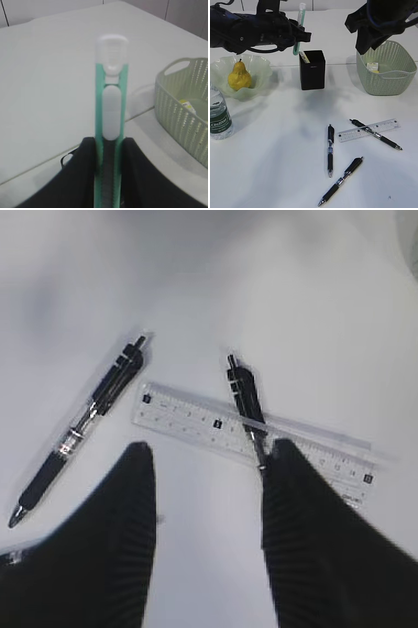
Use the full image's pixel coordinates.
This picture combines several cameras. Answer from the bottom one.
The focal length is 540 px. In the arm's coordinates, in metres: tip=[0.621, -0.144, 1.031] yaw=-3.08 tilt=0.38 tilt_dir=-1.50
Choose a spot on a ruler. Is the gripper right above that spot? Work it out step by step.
Ruler: at (188, 418)
Where the gripper would land: (201, 363)
Gap right in the picture ~ -0.008 m
Gap up in the picture ~ -0.037 m
Picture right, in the arm's axes = (cos(yaw), sin(yaw)) = (cos(-3.08), sin(-3.08)) = (-0.998, -0.062)
Picture up, in the arm's axes = (-sin(yaw), cos(yaw)) = (0.062, -0.998)
Move = gap right * picture right + gap up * picture up = -0.008 * (-0.998, -0.062) + (-0.037) * (0.062, -0.998) = (0.006, 0.037) m
New position = tip + move = (0.621, -0.144) + (0.006, 0.037) = (0.627, -0.107) m
Length of the move = sqrt(0.006**2 + 0.037**2) = 0.037 m
Lined up (within 0.02 m)? 0.037 >= 0.02, so no
